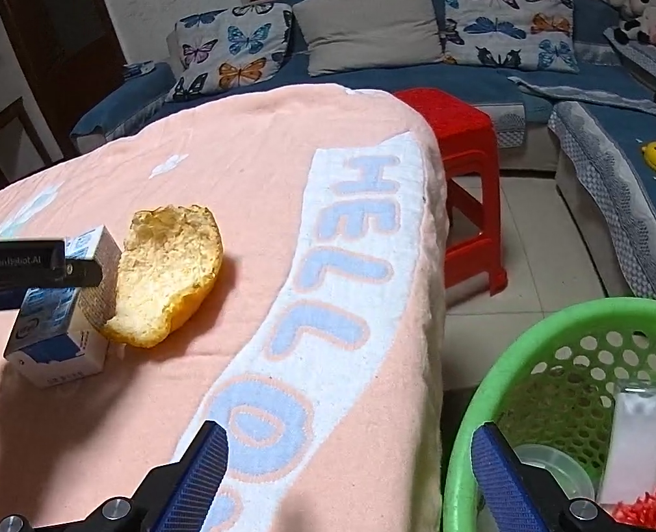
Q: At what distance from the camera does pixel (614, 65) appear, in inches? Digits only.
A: 54.2
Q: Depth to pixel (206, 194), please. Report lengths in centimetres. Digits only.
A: 33.8
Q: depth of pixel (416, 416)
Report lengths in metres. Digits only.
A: 0.171
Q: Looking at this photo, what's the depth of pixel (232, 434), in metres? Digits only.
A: 0.175
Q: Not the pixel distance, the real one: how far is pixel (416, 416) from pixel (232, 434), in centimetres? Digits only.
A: 8.8
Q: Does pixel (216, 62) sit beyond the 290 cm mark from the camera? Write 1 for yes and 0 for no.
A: 0
